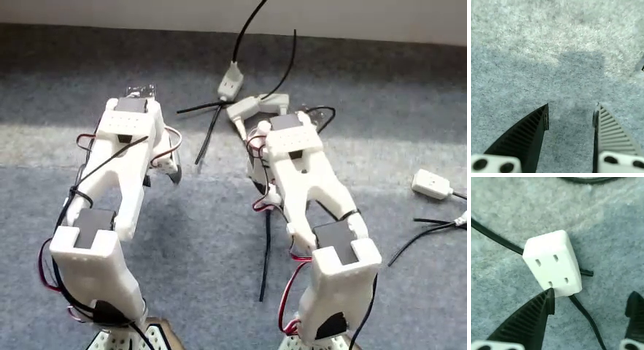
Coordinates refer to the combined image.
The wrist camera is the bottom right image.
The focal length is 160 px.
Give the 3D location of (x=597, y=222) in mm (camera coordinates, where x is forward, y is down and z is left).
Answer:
(120, -31, -30)

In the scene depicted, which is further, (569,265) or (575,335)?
(575,335)

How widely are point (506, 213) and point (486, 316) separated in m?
0.099

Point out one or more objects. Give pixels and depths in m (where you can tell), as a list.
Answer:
- white outlet block (553, 263): 0.113 m
- grey carpet (635, 231): 0.123 m
- black cord (481, 229)

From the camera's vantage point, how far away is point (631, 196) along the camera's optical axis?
0.370 ft

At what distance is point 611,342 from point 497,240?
159 mm

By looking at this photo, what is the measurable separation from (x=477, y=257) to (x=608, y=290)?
115 mm

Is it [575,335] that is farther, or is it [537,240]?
[575,335]

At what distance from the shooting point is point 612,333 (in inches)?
6.82

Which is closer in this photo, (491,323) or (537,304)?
(537,304)

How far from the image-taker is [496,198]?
0.370ft

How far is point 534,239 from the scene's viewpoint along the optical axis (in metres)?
0.117

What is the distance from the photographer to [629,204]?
0.115 meters

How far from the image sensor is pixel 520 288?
14.5cm

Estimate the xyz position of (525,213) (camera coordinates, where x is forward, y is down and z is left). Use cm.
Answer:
(11.7, -3.6, 2.3)

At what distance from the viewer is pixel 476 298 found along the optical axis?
0.149 meters

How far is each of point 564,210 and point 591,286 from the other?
0.232ft

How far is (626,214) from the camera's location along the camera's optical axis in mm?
118
